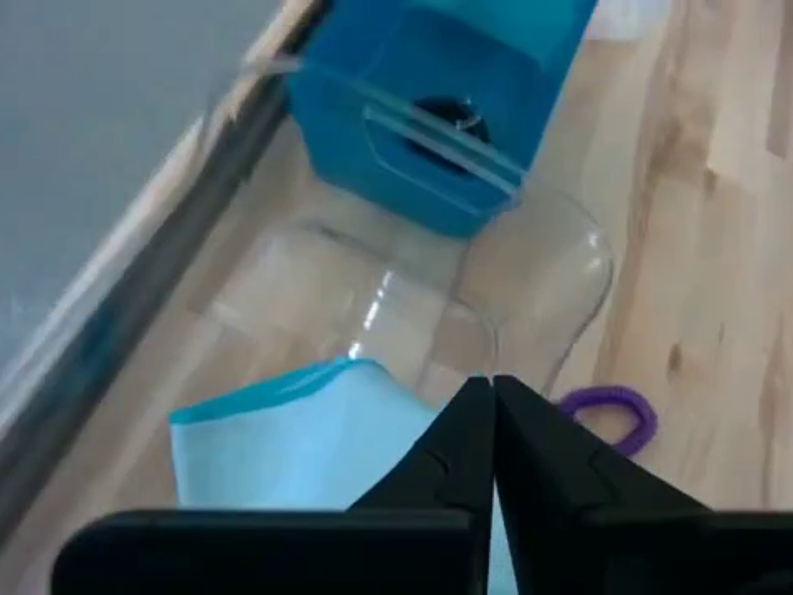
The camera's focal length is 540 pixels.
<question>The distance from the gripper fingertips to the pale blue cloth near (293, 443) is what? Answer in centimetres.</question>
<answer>14.2</answer>
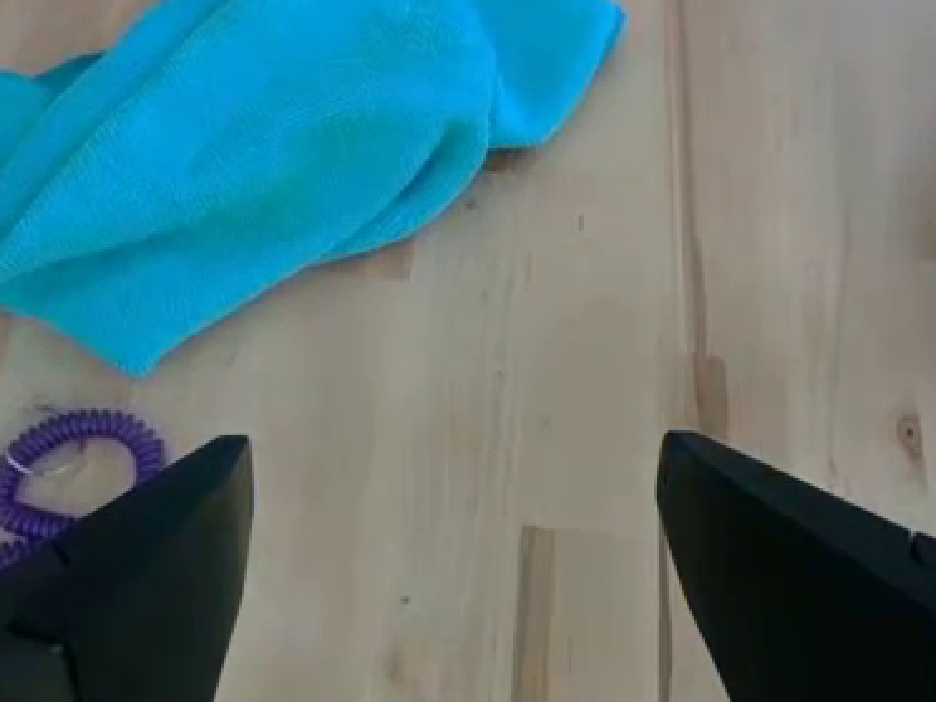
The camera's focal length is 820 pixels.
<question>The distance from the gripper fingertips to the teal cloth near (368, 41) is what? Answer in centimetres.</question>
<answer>20.3</answer>
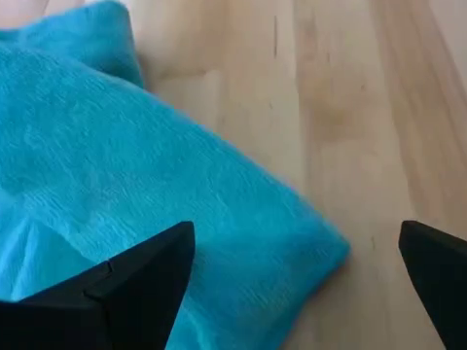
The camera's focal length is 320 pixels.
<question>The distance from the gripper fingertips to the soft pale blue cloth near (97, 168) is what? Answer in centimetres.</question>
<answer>8.6</answer>
